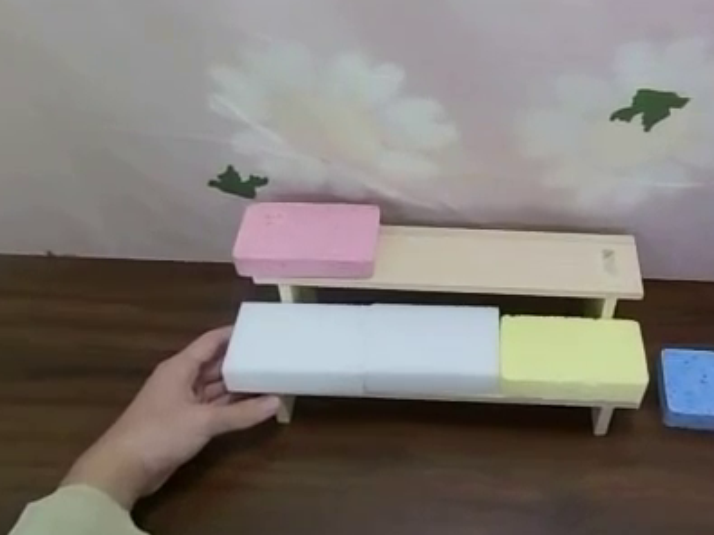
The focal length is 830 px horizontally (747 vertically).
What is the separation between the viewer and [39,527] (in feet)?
1.721

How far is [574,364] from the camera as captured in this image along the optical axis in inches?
23.96

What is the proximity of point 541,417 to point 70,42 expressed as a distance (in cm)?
47.4

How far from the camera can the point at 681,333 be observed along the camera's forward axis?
712mm

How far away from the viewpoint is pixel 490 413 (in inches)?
27.02

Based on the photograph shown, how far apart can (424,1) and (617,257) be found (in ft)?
0.905

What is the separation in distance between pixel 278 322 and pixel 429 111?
0.695 ft

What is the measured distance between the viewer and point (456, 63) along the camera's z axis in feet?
1.747

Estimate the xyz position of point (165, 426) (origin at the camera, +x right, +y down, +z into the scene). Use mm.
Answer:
(-126, 117, 598)

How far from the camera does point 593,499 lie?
2.015 feet

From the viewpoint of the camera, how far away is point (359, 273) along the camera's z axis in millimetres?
638

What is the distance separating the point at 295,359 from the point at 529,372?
0.561 feet

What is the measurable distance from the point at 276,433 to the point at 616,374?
0.274m

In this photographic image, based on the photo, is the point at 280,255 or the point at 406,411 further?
the point at 406,411

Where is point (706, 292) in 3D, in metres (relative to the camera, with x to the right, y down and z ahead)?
(0.324, 0.028, 0.746)

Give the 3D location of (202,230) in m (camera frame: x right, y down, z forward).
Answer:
(-0.132, -0.036, 0.749)

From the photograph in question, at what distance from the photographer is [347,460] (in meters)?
0.662

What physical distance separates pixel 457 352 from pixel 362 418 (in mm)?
114

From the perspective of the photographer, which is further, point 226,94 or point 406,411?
point 406,411

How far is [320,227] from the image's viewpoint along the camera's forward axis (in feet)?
2.137
